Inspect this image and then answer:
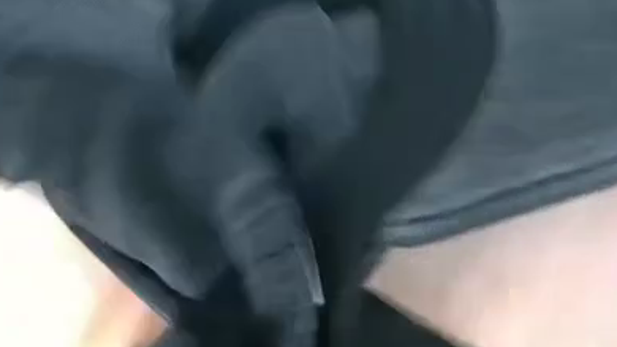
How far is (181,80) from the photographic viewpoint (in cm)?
13.9

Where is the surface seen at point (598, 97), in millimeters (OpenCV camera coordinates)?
(75, -20, 146)

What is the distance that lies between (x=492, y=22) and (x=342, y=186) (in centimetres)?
6.3

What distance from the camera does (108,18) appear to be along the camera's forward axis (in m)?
0.14

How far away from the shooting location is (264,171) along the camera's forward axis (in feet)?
0.40

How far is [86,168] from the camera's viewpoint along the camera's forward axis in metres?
0.13

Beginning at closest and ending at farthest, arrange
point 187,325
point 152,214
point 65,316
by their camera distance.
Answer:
point 187,325 → point 152,214 → point 65,316

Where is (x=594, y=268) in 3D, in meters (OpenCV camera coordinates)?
(0.082, 0.028, 0.160)

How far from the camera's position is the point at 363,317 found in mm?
79

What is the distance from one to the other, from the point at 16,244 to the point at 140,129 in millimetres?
56

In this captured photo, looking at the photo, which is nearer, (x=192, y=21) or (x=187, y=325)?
(x=187, y=325)

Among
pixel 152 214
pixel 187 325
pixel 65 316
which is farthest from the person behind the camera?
pixel 65 316

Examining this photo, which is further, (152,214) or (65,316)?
(65,316)

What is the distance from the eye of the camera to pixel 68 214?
0.453ft

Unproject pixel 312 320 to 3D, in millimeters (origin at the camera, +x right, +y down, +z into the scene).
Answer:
(0, 27, 93)

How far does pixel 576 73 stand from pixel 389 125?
0.167ft

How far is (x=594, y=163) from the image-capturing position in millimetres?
143

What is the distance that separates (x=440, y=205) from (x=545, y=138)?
34mm

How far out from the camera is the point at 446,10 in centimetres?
14.9

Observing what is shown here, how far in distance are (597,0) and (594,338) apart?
0.09m

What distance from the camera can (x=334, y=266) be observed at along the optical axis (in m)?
0.10

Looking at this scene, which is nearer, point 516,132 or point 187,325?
point 187,325
